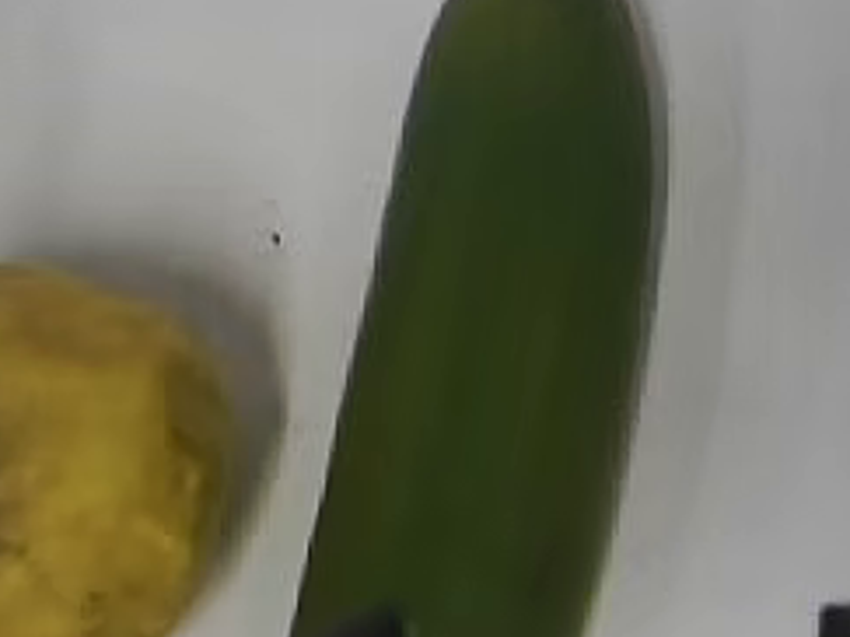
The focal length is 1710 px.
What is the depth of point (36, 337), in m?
0.273
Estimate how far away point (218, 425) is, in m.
0.295
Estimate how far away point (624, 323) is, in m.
0.295
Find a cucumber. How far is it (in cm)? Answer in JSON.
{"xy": [466, 509], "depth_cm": 27.7}
